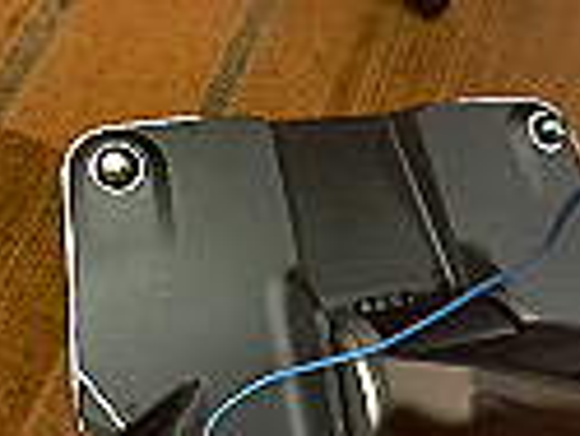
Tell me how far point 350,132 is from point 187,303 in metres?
0.29

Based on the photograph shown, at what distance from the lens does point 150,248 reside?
0.42 m

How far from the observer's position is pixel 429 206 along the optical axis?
0.53m

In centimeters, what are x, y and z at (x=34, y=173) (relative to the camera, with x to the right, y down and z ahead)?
(-42.0, -7.3, 66.8)

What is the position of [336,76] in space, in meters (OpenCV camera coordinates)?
(0.091, -0.283, 0.847)

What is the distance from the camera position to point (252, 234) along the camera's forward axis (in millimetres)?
445

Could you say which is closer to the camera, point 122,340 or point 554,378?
point 554,378

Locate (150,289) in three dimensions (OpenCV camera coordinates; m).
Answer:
(-0.138, 0.071, 0.409)

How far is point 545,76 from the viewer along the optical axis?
3.256 ft

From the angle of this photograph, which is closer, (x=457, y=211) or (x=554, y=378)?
(x=554, y=378)

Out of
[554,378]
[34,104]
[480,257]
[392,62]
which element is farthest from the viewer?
[392,62]

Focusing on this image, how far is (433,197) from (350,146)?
119mm

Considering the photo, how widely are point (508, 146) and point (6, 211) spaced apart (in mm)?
740

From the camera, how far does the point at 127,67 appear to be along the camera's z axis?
2.405ft

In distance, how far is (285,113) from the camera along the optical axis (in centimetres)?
79.7

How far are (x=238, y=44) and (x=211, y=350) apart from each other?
0.61 metres

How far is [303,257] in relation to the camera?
0.49 meters

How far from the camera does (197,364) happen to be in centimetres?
40.0

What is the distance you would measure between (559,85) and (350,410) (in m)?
0.97

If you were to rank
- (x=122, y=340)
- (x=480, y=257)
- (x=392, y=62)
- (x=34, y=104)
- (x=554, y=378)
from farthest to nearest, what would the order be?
(x=392, y=62) → (x=34, y=104) → (x=480, y=257) → (x=122, y=340) → (x=554, y=378)

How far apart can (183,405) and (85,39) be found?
30.77 inches

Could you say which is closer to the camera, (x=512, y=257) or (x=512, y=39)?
(x=512, y=257)

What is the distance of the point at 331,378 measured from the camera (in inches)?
15.39
